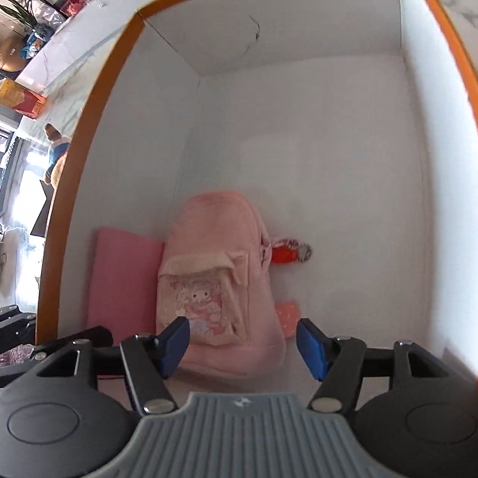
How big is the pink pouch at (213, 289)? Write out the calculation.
True size ≈ 12.7 cm
Endpoints: (199, 195), (227, 377)
Size in the image = √((227 - 199)² + (377 - 195)²) = 184 px
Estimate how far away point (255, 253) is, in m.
0.178
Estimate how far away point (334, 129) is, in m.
0.195
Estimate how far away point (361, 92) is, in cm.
18.9
